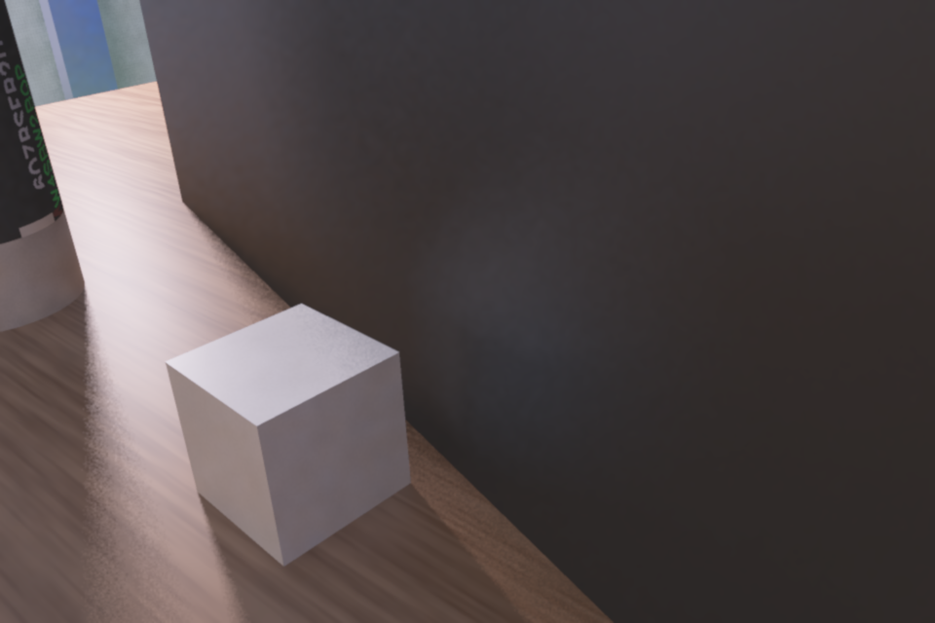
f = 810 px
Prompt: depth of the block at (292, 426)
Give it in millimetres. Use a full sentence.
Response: The photo places the block at (292, 426) at a depth of 220 millimeters.

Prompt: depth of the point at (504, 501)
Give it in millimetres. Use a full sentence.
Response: The photo places the point at (504, 501) at a depth of 246 millimeters.

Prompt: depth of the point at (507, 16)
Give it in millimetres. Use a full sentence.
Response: The photo places the point at (507, 16) at a depth of 176 millimeters.

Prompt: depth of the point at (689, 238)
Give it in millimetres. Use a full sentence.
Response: The photo places the point at (689, 238) at a depth of 149 millimeters.

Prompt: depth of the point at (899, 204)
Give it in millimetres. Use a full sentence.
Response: The photo places the point at (899, 204) at a depth of 113 millimeters.

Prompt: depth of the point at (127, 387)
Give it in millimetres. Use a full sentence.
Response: The photo places the point at (127, 387) at a depth of 322 millimeters.

